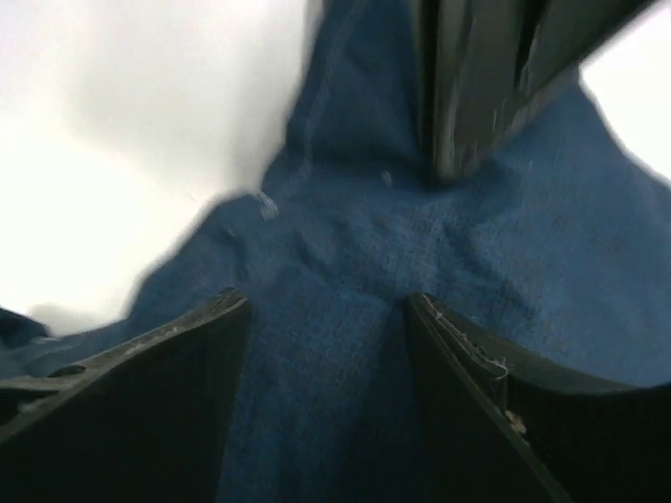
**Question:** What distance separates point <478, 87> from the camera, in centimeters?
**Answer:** 11.5 cm

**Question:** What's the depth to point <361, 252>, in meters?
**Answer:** 0.140 m

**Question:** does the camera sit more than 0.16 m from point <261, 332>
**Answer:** no

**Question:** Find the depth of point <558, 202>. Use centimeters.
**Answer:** 15.9 cm

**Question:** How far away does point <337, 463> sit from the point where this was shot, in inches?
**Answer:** 4.6 in

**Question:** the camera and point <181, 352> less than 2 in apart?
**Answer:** no

